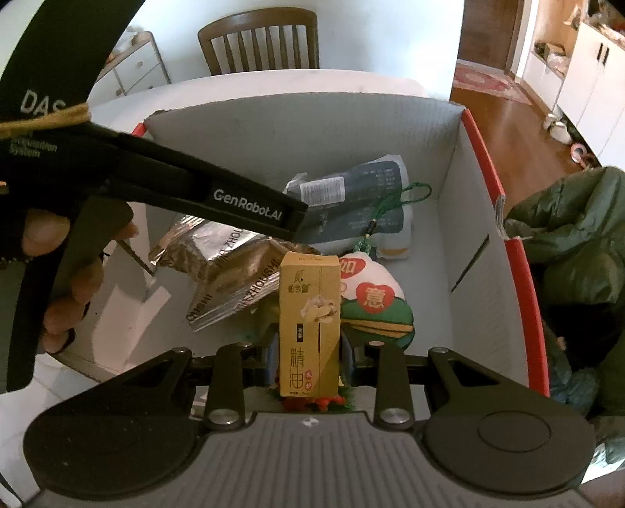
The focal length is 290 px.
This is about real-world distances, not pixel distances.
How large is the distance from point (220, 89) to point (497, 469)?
0.541 metres

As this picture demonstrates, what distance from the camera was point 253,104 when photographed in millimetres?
196

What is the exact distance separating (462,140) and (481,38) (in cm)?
294.7

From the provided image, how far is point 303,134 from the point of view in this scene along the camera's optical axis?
219 millimetres

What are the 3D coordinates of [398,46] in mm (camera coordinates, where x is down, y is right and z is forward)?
(-850, 335, 885)

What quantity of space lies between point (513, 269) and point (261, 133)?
0.674 ft

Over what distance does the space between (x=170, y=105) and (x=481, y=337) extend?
0.543 metres

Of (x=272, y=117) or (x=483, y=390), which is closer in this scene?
(x=483, y=390)

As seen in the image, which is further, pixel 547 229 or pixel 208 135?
pixel 547 229

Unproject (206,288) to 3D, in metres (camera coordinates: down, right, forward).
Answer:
(0.019, -0.073, 0.186)

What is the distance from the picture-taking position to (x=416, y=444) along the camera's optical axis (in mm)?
46

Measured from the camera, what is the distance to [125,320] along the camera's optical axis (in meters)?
0.214

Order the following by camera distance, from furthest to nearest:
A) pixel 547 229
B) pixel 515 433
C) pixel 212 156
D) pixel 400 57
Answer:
1. pixel 400 57
2. pixel 547 229
3. pixel 212 156
4. pixel 515 433

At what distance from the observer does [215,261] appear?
0.185m

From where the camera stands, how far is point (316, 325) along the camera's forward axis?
11.5cm

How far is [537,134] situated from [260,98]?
2.346 m

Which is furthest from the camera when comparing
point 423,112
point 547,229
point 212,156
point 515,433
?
point 547,229

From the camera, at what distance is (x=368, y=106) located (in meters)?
0.193

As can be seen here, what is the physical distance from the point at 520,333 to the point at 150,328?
10.89 inches

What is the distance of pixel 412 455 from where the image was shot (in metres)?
0.043

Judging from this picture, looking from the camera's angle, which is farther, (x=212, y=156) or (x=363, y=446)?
(x=212, y=156)

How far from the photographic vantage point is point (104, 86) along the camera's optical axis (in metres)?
0.735

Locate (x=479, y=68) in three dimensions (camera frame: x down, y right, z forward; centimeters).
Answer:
(-188.4, 162.1, 202.8)
